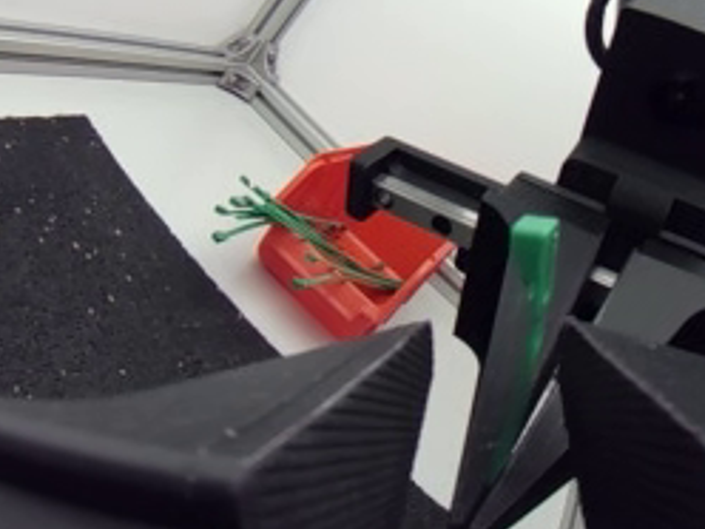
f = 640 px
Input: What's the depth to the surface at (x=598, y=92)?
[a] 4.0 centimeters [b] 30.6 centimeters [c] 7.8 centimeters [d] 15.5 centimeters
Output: [d]
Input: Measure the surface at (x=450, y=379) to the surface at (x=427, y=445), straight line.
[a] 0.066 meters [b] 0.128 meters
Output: [b]
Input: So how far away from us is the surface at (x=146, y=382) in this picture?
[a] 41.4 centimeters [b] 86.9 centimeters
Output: [a]
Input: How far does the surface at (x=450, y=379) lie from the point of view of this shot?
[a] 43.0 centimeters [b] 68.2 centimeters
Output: [b]
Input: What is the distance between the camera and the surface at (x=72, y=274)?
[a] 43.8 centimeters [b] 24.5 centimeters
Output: [a]
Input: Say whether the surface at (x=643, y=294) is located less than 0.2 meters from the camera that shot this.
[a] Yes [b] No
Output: [a]
